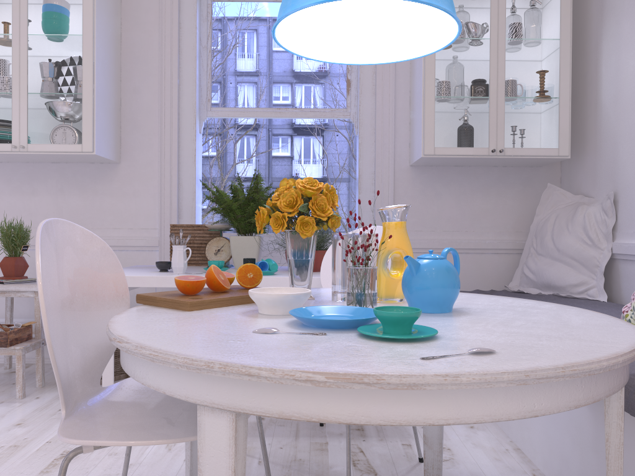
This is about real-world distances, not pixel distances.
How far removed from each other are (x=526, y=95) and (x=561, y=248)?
2.81ft

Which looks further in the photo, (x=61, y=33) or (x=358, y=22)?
(x=61, y=33)

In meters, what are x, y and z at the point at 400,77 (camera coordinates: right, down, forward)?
(0.52, -1.00, 3.41)

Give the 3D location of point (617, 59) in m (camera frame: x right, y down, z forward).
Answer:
(1.52, -0.90, 2.79)

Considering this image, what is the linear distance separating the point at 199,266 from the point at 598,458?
2186mm

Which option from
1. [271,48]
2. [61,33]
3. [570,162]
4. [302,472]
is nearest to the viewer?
[302,472]

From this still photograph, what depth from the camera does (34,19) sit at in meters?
3.01

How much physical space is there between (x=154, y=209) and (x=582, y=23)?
2762 mm

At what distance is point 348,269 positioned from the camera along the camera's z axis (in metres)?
1.30

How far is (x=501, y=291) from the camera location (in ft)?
10.3

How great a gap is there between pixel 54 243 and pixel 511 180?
2.89 metres

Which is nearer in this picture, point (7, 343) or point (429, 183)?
point (7, 343)

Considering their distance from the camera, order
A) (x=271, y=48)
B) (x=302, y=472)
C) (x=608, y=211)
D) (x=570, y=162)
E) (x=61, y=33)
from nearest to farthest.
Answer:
1. (x=302, y=472)
2. (x=608, y=211)
3. (x=61, y=33)
4. (x=570, y=162)
5. (x=271, y=48)

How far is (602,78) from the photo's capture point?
294 centimetres

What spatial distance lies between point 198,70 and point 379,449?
256 cm

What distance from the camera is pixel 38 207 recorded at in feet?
11.2

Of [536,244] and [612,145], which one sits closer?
[612,145]

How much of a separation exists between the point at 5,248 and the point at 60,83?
0.93m

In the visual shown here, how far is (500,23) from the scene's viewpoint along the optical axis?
3.02 m

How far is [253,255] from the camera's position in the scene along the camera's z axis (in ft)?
9.32

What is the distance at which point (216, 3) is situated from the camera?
3.55 m

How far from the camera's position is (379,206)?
3.42 meters

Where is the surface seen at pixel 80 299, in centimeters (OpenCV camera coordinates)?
(-55, 14, 127)
